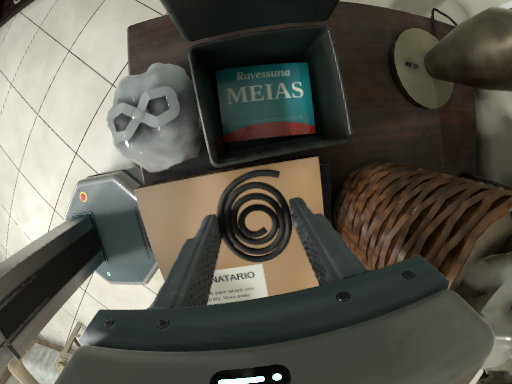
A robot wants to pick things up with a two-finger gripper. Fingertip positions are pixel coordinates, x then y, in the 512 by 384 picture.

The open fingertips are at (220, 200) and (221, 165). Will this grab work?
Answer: No

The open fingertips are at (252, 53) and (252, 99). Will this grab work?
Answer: No

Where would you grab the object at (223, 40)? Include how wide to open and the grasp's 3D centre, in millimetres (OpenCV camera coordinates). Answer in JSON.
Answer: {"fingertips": [[295, 128], [297, 163]], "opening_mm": 39, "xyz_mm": [45, -52, 263]}

